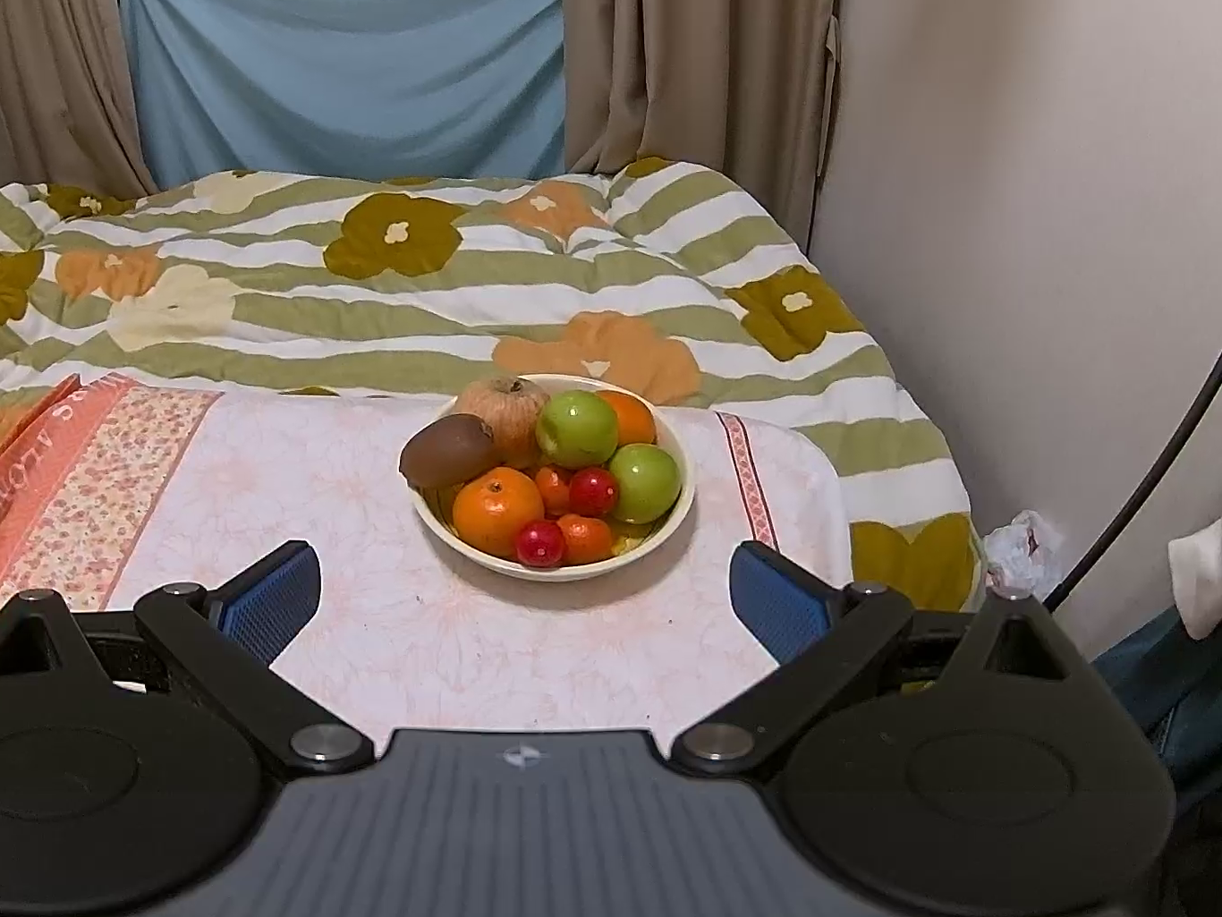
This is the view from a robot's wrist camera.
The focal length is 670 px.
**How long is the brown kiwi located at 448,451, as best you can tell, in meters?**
0.064

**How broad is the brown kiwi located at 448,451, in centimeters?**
4.4

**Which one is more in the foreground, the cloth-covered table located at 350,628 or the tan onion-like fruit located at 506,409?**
cloth-covered table

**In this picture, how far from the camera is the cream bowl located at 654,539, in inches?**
15.6

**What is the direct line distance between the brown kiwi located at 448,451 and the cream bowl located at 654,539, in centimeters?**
13.8

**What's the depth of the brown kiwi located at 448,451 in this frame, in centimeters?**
41.4

